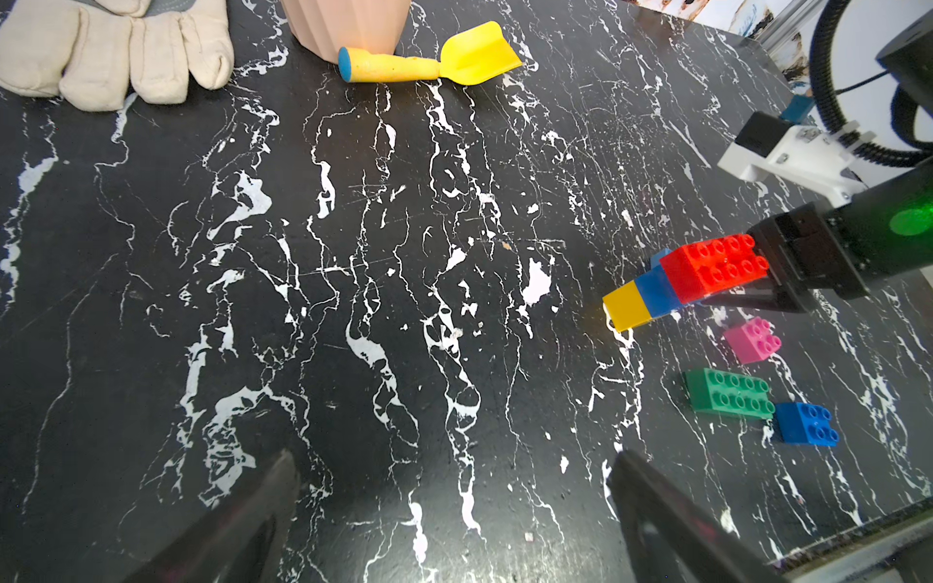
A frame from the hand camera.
<question>At what distance from the camera does the pink brick located at (x=753, y=343) appear? Roughly is fine.</question>
<answer>30 cm or so.</answer>
<question>Which side of the fingers is the pink brick located at (x=753, y=343) on, and how far over? Roughly is fine.</question>
<answer>Roughly 28 cm to the right.</answer>
<question>Give the horizontal offset in the image from the fingertips to the green brick located at (x=727, y=393). Roughly is fine.</question>
<answer>Best guess: 23 cm to the right.</answer>
<question>lateral offset of the yellow brick located at (x=623, y=302) from the gripper fingers? Roughly is fine.</question>
<answer>It comes to 14 cm to the right.</answer>
<question>fingertips to the yellow brick located at (x=623, y=302), forward component along the approach axis only? Roughly is fine.</question>
<answer>18 cm along the approach axis.</answer>
<question>How far in the gripper's pointing direction does the green brick located at (x=727, y=393) lie beyond the fingertips? Roughly is fine.</question>
<answer>Close to 14 cm.</answer>
